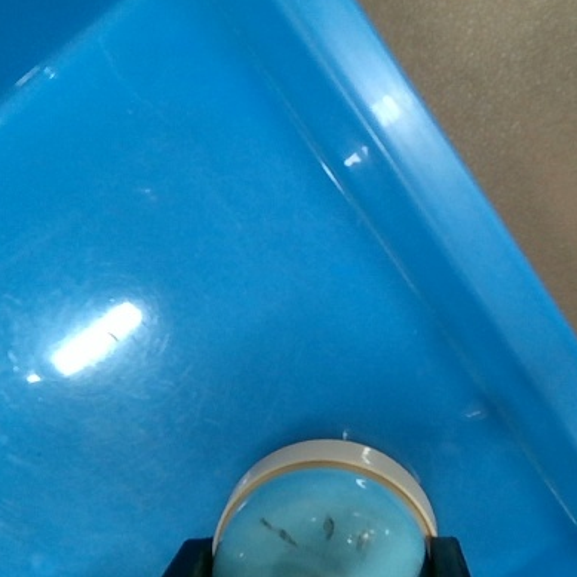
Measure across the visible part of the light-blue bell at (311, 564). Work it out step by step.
True span ~ 5.3 cm
Edge pixels: (212, 556), (427, 575)
Apparent span = sqrt((427 - 212)**2 + (575 - 556)**2) = 216 px
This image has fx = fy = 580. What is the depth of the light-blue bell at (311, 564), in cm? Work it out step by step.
Depth = focal length * true span / apparent span = 580 * 5.3 / 216 = 14.2 cm
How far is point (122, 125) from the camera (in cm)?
14.8
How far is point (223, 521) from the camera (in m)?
0.15
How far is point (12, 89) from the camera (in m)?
0.14
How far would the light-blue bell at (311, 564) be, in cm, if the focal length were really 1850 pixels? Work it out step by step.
Depth = focal length * true span / apparent span = 1850 * 5.3 / 216 = 45.4 cm
